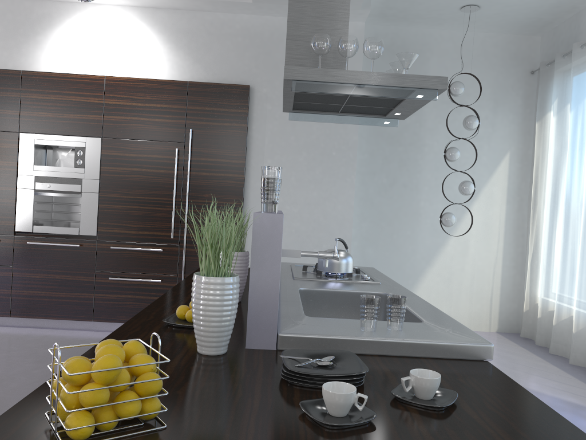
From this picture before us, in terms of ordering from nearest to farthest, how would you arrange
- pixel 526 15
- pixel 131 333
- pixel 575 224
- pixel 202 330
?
pixel 202 330 → pixel 131 333 → pixel 575 224 → pixel 526 15

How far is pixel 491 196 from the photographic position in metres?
5.98

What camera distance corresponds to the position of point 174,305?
7.49 feet

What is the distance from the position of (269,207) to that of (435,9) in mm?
4522

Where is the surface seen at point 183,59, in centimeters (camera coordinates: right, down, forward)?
(-107, -158, 500)

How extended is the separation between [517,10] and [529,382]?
3.68 m

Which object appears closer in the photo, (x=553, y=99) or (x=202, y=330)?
(x=202, y=330)

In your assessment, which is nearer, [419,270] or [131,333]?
[131,333]

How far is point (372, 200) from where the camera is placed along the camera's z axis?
5942 mm

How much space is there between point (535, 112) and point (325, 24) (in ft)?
12.6

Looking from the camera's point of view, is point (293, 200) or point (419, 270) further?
point (419, 270)

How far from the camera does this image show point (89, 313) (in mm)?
4969

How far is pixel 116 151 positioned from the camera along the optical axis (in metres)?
4.94

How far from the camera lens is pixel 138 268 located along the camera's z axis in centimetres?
497

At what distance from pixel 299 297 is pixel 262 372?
0.94 m

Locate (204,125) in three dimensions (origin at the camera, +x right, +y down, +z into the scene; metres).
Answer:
(-0.86, -0.92, 4.96)

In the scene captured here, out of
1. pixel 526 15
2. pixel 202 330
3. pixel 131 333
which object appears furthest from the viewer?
pixel 526 15

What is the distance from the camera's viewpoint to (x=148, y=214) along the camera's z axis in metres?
4.96

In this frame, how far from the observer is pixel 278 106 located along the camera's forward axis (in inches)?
198

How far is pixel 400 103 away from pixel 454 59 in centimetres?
315

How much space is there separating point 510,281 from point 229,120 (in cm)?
376

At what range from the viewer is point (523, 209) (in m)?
5.99

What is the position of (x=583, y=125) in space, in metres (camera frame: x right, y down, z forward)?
(2.81, -0.91, 4.91)
